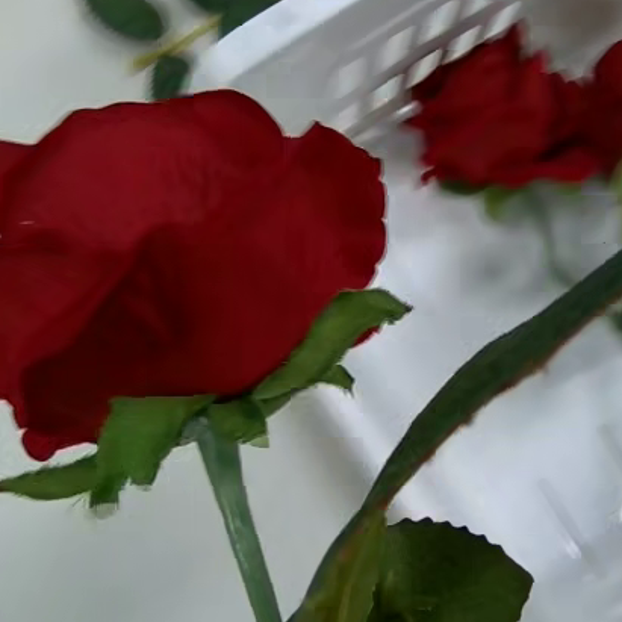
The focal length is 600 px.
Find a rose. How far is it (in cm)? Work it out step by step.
Pixel: (492, 114)
Edges: (420, 130), (580, 97)
Size in pixels = √((580 - 420)² + (130 - 97)²) = 163 px
True size ≈ 7.7 cm
Distance = focal length × true size / size in pixels = 600 × 7.7 / 163 = 28.3 cm
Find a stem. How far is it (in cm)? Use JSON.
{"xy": [147, 59], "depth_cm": 31.7}
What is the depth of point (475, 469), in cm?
32.4
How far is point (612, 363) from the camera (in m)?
0.333
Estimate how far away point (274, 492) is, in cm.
32.3
